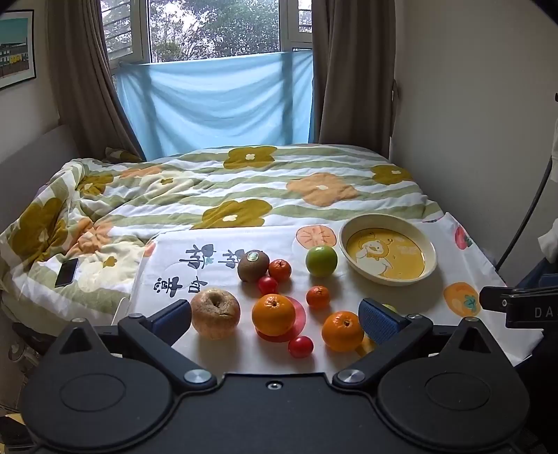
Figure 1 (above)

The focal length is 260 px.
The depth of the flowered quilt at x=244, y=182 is 43.6in.
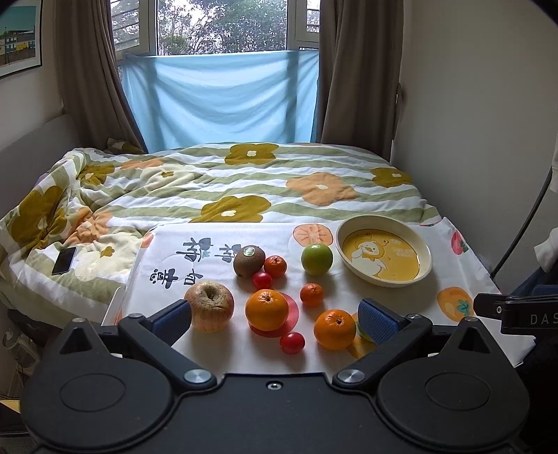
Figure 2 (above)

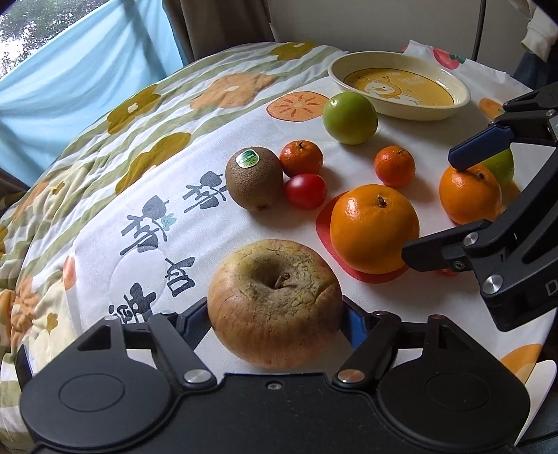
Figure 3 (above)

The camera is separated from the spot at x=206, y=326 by 4.7in.
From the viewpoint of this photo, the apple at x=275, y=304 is 4.3in away.
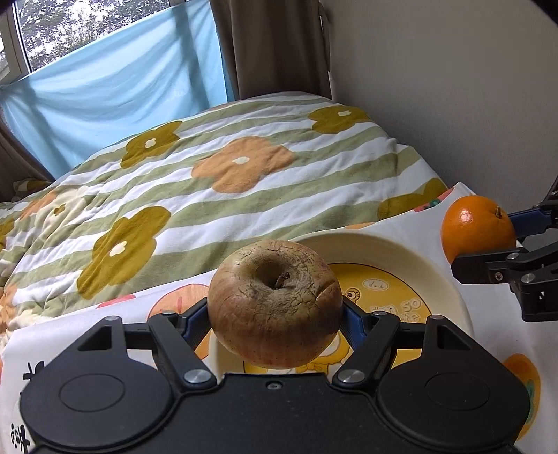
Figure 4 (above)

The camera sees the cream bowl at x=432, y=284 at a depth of 7.4in.
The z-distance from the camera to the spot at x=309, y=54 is 41.5in.
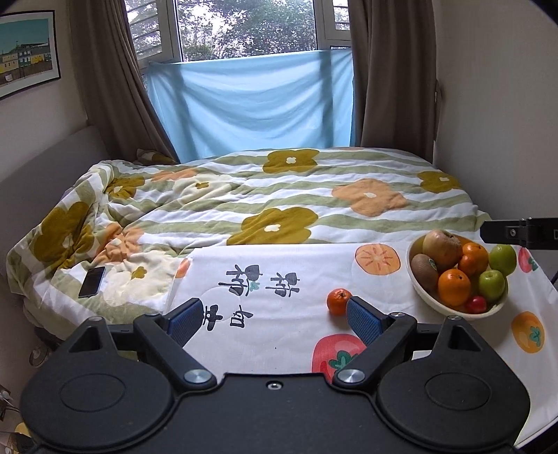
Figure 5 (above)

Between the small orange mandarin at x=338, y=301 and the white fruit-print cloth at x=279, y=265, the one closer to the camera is the small orange mandarin.
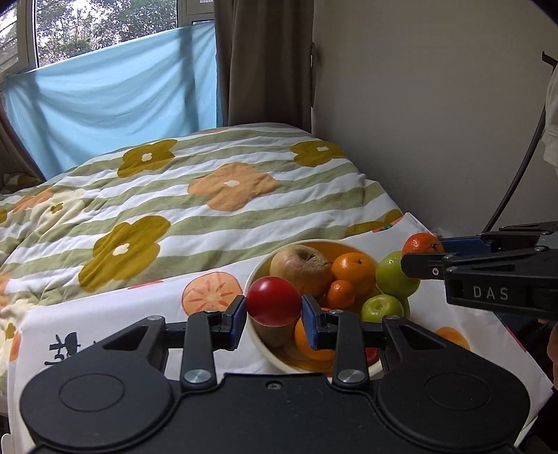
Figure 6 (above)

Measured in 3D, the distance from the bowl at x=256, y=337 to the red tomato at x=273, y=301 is 5.4in.
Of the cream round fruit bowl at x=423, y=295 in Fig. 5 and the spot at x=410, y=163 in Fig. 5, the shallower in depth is the cream round fruit bowl at x=423, y=295 in Fig. 5.
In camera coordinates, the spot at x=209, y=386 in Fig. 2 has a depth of 2.3in.
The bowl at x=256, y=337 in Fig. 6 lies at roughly 10.0in from the camera.
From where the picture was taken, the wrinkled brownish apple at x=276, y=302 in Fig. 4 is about 4.3in away.
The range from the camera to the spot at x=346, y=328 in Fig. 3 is 4.5in.
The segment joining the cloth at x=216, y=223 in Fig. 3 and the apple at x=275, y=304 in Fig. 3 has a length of 5.2in.
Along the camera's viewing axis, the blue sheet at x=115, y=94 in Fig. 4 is 39.7in out.
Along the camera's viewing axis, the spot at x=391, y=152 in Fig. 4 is 24.5in out.
